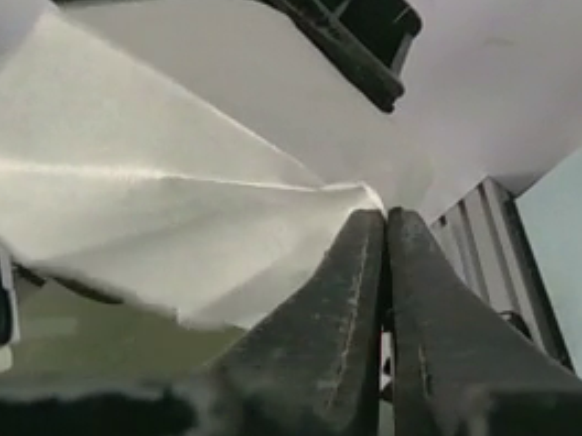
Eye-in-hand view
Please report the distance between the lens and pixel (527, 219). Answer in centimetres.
About 85.3 centimetres
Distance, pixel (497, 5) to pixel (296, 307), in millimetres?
About 767 millimetres
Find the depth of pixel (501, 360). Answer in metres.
About 0.082 metres
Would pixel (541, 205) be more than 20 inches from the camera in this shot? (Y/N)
Y
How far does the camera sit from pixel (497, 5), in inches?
About 31.8 inches
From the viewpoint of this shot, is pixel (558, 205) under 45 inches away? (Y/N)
Y
